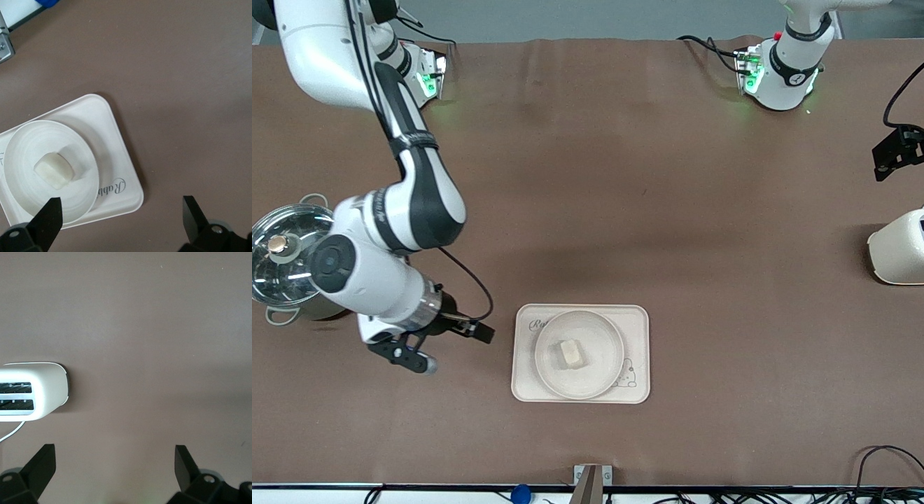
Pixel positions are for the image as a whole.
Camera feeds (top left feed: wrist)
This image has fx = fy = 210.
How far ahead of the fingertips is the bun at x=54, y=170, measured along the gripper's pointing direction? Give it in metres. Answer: approximately 0.180 m
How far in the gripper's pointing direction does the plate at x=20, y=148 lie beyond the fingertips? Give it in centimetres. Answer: approximately 23.1 cm
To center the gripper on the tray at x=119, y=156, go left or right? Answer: left
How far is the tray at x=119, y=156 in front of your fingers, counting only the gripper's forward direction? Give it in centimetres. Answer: approximately 19.6 cm
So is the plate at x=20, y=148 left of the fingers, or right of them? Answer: left
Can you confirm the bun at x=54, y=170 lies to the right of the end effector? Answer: no
